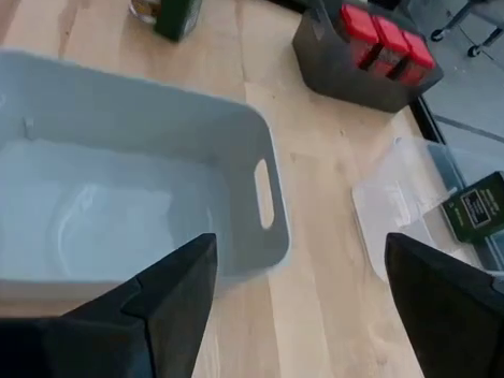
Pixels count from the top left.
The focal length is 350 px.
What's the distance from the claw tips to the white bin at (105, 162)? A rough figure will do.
9 inches.
